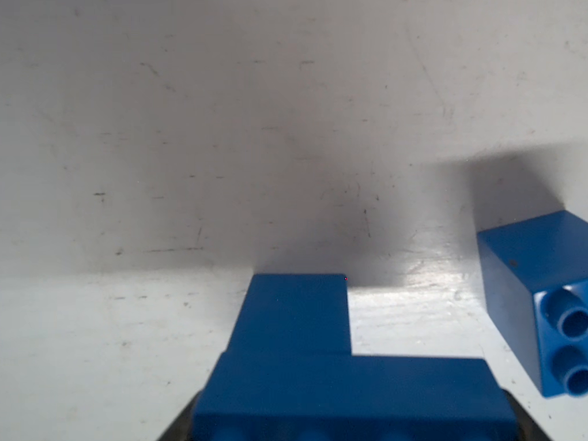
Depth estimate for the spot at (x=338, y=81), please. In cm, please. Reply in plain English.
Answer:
11.2 centimeters from the camera.
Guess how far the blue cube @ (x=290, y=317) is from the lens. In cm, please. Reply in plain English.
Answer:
Somewhere near 11.1 centimeters.
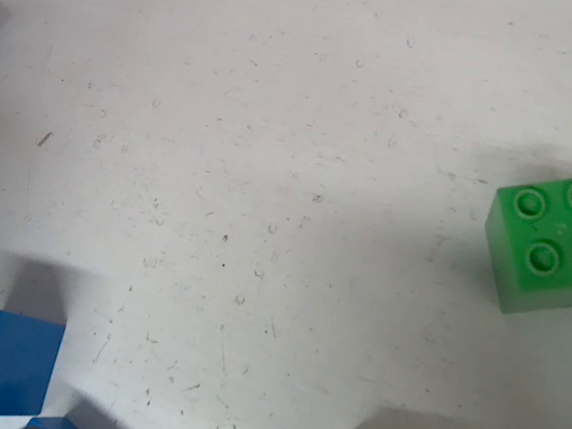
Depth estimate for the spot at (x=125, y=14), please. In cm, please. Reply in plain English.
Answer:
28.0 centimeters from the camera.
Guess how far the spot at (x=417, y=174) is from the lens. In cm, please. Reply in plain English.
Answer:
Somewhere near 21.9 centimeters.
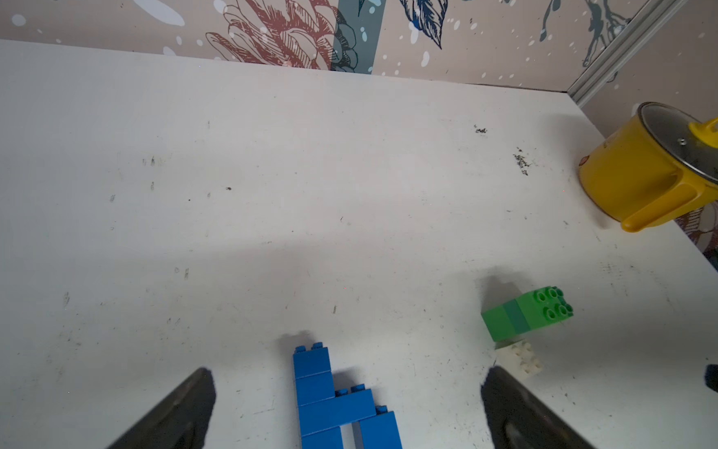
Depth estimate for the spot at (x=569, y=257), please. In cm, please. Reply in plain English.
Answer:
42.8 centimeters from the camera.
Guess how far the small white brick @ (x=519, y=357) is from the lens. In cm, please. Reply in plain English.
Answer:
Somewhere near 30.6 centimeters.
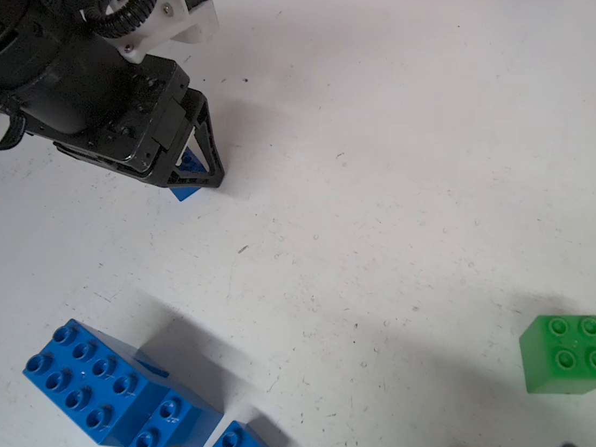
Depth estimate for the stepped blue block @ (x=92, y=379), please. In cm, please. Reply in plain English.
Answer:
20.1 centimeters from the camera.
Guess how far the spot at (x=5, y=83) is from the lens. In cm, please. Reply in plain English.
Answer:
Somewhere near 21.0 centimeters.
